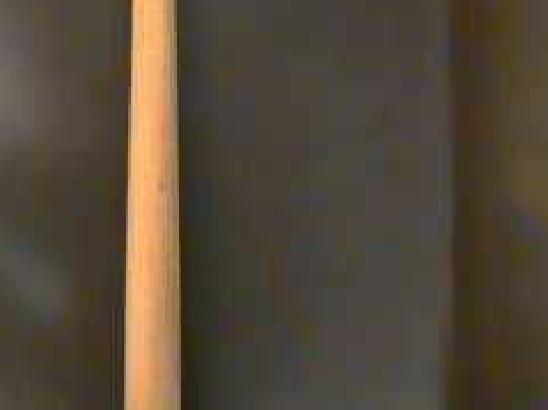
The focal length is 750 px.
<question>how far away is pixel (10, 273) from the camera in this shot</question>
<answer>9.1 centimeters</answer>
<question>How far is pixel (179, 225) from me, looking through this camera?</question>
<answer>9.5 centimeters</answer>
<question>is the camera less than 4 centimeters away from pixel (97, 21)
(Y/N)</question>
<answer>N</answer>
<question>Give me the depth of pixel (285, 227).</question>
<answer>9.8 centimeters</answer>
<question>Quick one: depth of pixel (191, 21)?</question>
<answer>9.5 centimeters</answer>
